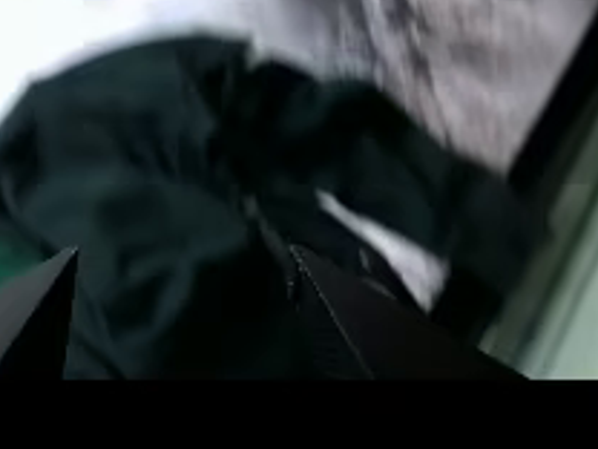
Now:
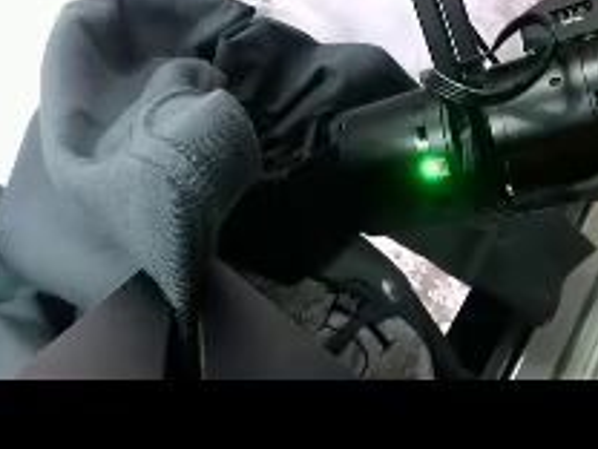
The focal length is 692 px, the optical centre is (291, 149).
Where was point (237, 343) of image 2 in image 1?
on the gripper
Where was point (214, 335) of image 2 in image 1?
on the gripper
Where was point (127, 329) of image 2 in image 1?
on the gripper
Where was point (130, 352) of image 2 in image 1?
on the gripper
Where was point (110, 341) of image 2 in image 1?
on the gripper
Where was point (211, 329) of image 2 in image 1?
on the gripper
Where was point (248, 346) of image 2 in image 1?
on the gripper
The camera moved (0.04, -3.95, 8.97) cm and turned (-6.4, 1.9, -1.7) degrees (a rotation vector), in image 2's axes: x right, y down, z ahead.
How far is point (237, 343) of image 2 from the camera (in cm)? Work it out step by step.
Same point in image 1: it moves with the camera, so can't triangulate
Depth: about 10.9 cm
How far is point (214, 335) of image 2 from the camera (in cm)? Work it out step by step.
Same point in image 1: it moves with the camera, so can't triangulate
Depth: about 11.4 cm
